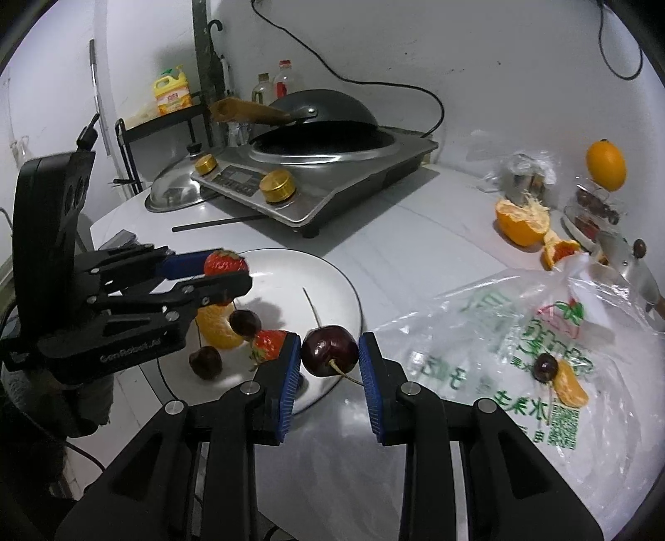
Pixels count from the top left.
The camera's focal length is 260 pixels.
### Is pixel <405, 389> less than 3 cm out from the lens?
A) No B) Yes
A

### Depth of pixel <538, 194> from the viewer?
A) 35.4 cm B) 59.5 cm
A

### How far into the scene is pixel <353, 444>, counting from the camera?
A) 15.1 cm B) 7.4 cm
A

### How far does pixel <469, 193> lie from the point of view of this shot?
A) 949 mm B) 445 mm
B

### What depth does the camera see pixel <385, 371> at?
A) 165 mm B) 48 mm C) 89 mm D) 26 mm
C

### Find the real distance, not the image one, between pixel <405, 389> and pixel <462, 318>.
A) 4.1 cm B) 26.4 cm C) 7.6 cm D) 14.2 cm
D

